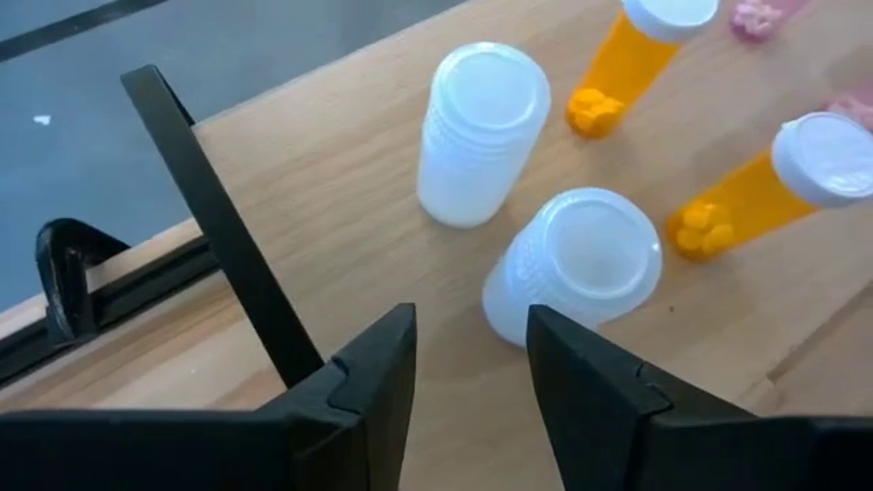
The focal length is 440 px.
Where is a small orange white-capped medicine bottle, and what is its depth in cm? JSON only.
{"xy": [656, 25], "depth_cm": 13.2}
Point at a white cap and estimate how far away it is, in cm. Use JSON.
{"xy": [823, 145], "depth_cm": 11.9}
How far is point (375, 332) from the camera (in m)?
0.086
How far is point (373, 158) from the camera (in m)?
0.174
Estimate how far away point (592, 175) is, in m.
0.179
